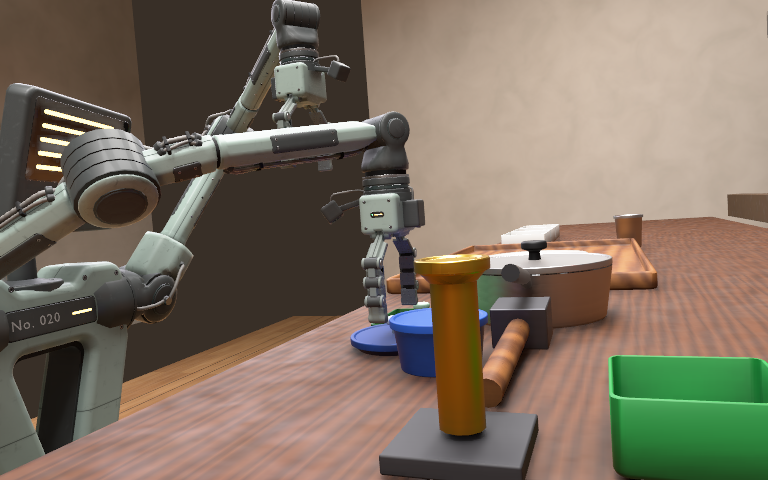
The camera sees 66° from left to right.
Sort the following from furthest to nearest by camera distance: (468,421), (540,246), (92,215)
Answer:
(540,246)
(92,215)
(468,421)

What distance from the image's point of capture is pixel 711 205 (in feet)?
16.368

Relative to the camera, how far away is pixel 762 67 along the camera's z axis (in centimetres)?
478.8

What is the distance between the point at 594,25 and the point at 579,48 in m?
0.225

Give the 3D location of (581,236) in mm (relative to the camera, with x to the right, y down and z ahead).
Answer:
(906, -16, 2694)

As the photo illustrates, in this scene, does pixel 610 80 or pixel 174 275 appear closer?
pixel 174 275

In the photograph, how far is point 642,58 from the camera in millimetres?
5092

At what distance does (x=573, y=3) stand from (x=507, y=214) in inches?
77.69

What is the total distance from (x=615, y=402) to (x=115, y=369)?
801 millimetres

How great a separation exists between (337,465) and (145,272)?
2.302ft

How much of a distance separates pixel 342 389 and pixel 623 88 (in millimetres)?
5237

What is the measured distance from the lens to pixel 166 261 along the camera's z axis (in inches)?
40.91

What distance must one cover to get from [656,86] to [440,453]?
17.739 feet

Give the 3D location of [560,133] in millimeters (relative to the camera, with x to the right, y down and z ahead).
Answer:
(1615, -975, 5374)

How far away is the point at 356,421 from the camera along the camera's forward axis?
1.728 feet

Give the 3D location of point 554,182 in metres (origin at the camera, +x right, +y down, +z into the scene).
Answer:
(1.575, -0.531, 5.424)

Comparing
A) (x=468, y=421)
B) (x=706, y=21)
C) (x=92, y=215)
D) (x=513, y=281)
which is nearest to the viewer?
(x=468, y=421)

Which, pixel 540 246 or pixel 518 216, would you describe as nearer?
pixel 540 246

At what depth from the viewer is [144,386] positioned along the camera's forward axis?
4102 millimetres

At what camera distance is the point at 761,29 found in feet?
15.652

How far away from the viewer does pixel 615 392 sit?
47.8 cm

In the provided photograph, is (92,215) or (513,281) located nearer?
(92,215)

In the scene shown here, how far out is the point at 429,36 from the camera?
225.74 inches
